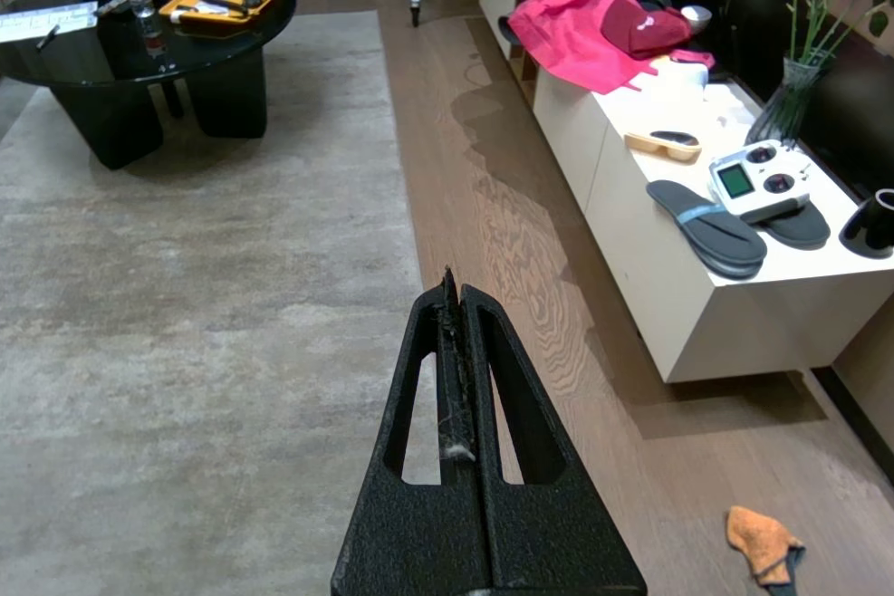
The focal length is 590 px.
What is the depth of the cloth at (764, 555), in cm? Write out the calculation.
Physical size ≈ 10.2 cm
Edge pixels: (751, 570), (788, 531)
Apparent size = √((788 - 751)² + (570 - 531)²) = 54 px
Depth = focal length · physical size / apparent size = 590 · 10.2 / 54 = 111.4 cm
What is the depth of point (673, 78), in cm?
139.5
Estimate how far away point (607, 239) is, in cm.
149.0
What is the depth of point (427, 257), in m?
1.69
